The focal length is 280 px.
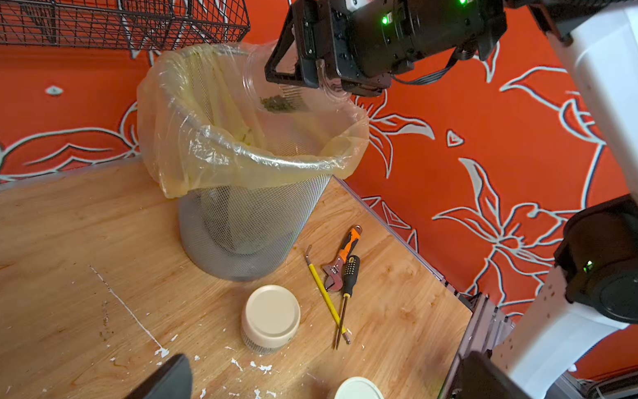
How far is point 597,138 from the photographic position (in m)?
0.495

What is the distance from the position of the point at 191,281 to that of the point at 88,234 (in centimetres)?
17.8

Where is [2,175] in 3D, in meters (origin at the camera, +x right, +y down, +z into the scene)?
(-0.514, -0.035, 0.461)

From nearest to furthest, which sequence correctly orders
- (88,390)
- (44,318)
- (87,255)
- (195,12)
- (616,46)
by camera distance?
(616,46) < (88,390) < (44,318) < (87,255) < (195,12)

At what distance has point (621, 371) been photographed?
0.574 m

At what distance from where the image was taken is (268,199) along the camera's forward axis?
1.186ft

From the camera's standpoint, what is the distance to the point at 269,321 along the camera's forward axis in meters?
0.383

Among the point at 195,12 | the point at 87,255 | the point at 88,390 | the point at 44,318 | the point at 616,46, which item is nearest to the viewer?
the point at 616,46

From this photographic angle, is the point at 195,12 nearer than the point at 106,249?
No

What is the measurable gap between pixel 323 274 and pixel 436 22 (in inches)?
17.70

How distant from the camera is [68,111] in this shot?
18.79 inches

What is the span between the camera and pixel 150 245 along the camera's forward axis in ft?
1.569

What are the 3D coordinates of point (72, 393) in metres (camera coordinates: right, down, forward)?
(-0.292, 0.216, 0.325)

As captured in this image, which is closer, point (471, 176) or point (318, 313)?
point (318, 313)

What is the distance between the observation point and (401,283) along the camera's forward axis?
2.071 feet

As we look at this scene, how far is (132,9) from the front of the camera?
0.438 meters

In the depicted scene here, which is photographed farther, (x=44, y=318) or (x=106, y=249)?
(x=106, y=249)

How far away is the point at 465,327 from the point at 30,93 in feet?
2.937

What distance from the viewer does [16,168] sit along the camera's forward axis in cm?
46.9

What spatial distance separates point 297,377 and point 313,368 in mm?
30

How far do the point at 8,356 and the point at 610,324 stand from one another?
0.693m

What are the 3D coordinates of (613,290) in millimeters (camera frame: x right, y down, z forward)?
(284, 82, 256)

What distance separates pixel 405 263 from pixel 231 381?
462 millimetres
